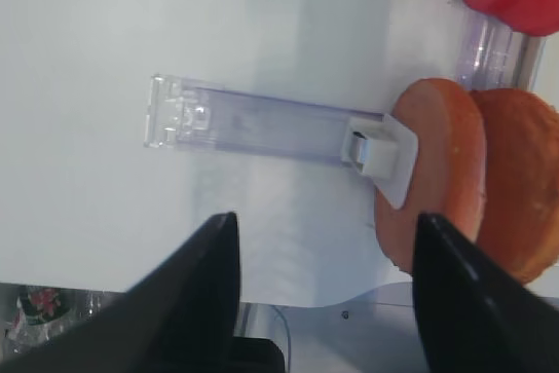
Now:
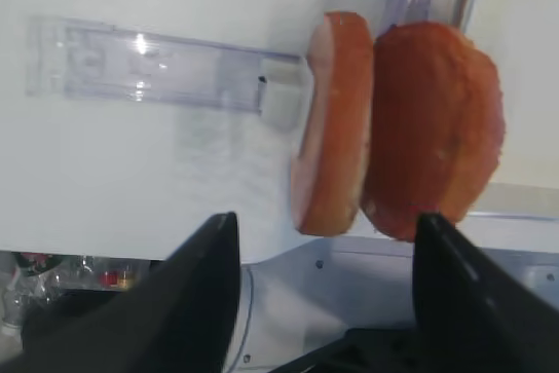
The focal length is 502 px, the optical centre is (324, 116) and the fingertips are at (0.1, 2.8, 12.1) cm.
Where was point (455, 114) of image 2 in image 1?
[552, 170]
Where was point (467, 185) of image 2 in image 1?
out of view
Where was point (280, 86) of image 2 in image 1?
[378, 142]
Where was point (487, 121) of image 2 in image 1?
out of view
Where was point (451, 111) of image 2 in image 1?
[547, 168]
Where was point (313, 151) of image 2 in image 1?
[431, 201]
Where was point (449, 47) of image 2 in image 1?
[539, 112]
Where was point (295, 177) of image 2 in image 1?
[398, 226]
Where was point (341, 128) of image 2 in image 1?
[463, 181]
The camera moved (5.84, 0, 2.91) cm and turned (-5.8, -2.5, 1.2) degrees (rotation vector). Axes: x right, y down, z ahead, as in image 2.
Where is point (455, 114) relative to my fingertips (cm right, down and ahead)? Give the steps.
Same point in image 1: (552, 170)
Lens distortion: small
With the camera's turn undone = (552, 170) rotated by (5.8, 2.5, -1.2) degrees = (578, 114)
Parallax in x = 578 − 455 = 123 px
Pixels from centre = 578 − 324 = 254 px
Depth = (focal length × move right − pixels from centre × move ahead) / parallax = (502 × 5.84 − 254 × 2.91) / 123 = (2931.68 − 739.14) / 123 = 2192.54 / 123 = 17.8 cm
Right of the camera = (x − centre x) × depth / focal length = (455 − 324) × 17.8 / 502 = 4.6 cm
Down from the camera = (y − centre y) × depth / focal length = (114 − 116) × 17.8 / 502 = -0.1 cm
Offset = (right, down, depth) − fingertips = (4.6, -0.1, 17.8) − (0.1, 2.8, 12.1) = (4.5, -2.9, 5.7) cm
Would the fingertips close on that exact spot? no
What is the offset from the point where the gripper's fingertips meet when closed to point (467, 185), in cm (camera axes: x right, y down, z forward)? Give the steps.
Same point in image 1: out of view, so can't triangulate
Depth ≈ 18.3 cm
Right of the camera = (x − centre x) × depth / focal length = (467 − 324) × 18.3 / 502 = 5.2 cm
Down from the camera = (y − centre y) × depth / focal length = (185 − 116) × 18.3 / 502 = 2.5 cm
Offset = (right, down, depth) − fingertips = (5.2, 2.5, 18.3) − (0.1, 2.8, 12.1) = (5.1, -0.3, 6.2) cm
Would the fingertips close on that exact spot? no
